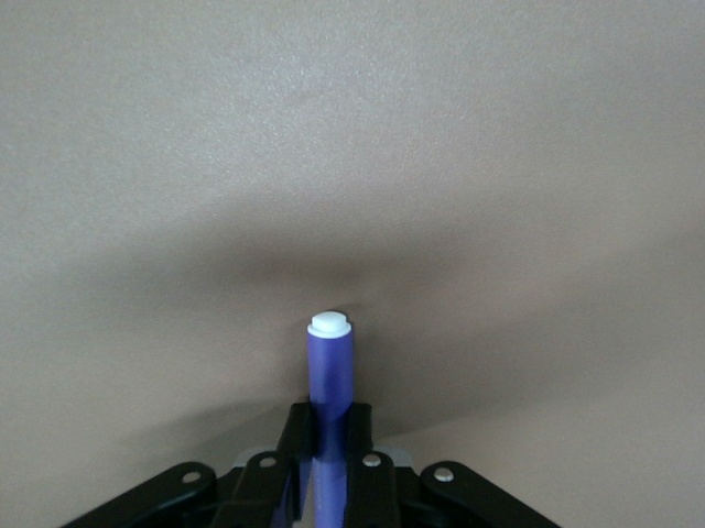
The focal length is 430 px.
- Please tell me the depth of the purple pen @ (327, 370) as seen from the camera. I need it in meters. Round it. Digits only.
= 0.14
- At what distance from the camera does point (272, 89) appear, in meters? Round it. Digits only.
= 0.14
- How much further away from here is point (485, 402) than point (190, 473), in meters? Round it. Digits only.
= 0.06
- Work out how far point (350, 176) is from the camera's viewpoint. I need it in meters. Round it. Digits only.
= 0.14
